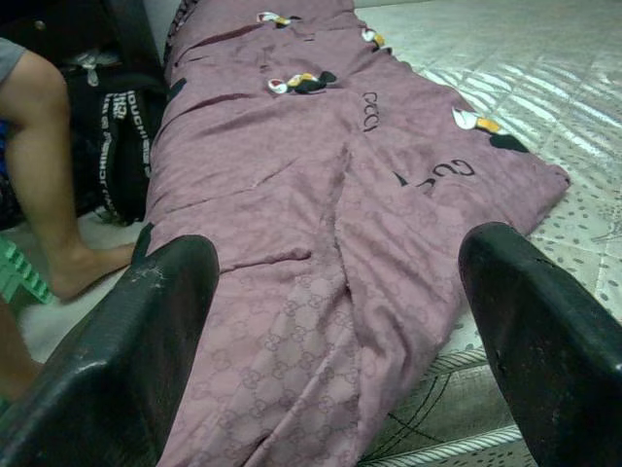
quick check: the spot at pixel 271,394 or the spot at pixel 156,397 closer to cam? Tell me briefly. Looks like the spot at pixel 156,397.
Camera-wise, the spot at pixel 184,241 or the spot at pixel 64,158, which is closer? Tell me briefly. The spot at pixel 184,241, by the look of it.
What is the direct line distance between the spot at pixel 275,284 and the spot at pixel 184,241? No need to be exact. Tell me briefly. Straight line: 246 millimeters.
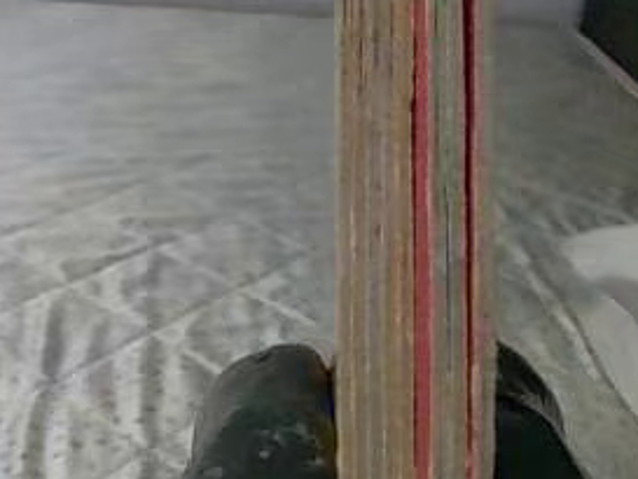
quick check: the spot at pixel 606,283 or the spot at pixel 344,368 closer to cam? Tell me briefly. Looks like the spot at pixel 344,368.
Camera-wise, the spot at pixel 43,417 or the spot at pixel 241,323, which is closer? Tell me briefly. The spot at pixel 43,417, by the look of it.
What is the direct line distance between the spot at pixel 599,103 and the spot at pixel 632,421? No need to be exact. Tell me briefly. Straight line: 598 millimeters.
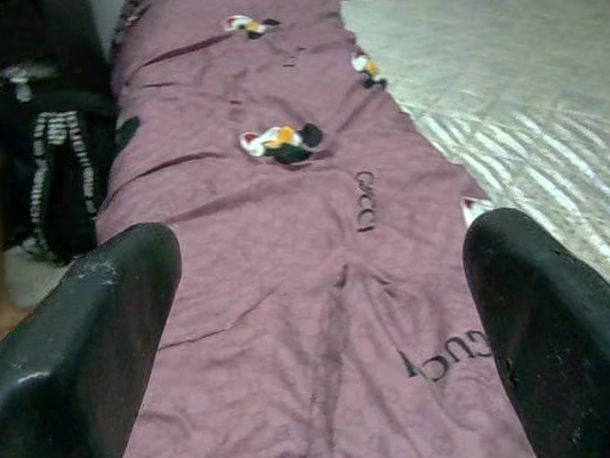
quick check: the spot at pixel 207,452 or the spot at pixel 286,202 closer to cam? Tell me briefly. Looks like the spot at pixel 207,452.
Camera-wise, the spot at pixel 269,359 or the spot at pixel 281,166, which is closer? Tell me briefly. The spot at pixel 269,359, by the look of it.
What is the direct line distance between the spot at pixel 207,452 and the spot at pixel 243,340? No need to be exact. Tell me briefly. Straight line: 102 millimeters.
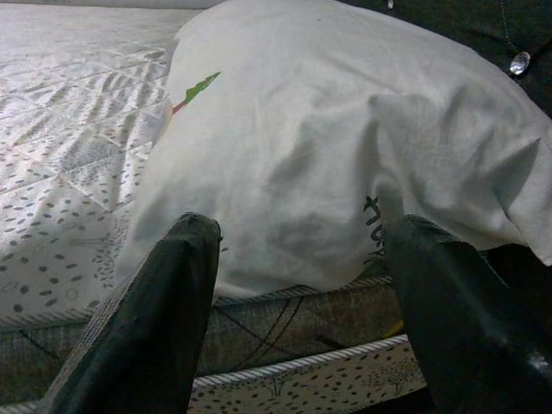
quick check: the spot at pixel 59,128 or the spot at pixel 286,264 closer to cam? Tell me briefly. Looks like the spot at pixel 286,264.
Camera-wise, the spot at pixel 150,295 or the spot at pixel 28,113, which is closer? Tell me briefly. The spot at pixel 150,295, by the look of it.
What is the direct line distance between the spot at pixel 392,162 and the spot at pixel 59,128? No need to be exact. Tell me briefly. Straight line: 482 millimeters.
